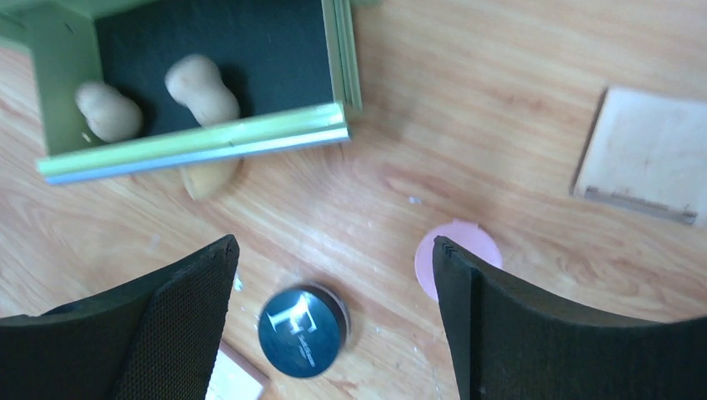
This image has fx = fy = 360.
[request] With the gripper opened to 140 millimeters, will the compact fit between the fingers?
[reply] Yes
[request] How far away from the viewer does the compact sit? Report lengths in mm.
[reply] Around 249 millimeters
[request] What's the range from the camera to the open drawer? Report lengths in mm.
[reply] Around 224 millimeters
